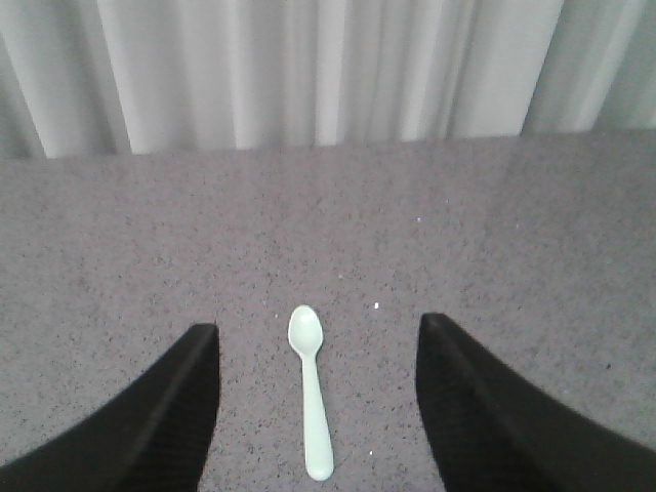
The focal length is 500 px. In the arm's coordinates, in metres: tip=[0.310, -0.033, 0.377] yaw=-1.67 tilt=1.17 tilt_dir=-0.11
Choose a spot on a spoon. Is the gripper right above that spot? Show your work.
Spoon: at (305, 333)
Spot straight below the gripper: below the picture
Error right in the picture ≈ 0.006 m
Error up in the picture ≈ 0.191 m
Picture right, in the arm's axes = (cos(yaw), sin(yaw)) = (cos(-1.67), sin(-1.67)) = (-0.099, -0.995)
Picture up, in the arm's axes = (-sin(yaw), cos(yaw)) = (0.995, -0.099)
Move = error right · picture right + error up · picture up = 0.006 · (-0.099, -0.995) + 0.191 · (0.995, -0.099) = (0.189, -0.025) m
New position = tip + move = (0.310, -0.033) + (0.189, -0.025) = (0.499, -0.058) m
Length of the move = √(0.189² + (-0.025)²) = 0.191 m
Lined up (within 0.02 m)? 0.191 ≥ 0.02, so no
